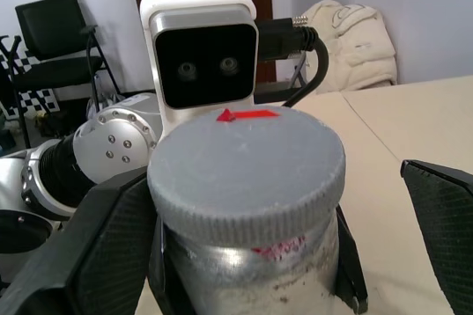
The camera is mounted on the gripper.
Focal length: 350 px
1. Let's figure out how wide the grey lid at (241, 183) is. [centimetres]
4.5 centimetres.
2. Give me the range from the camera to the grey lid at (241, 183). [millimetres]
74 millimetres.
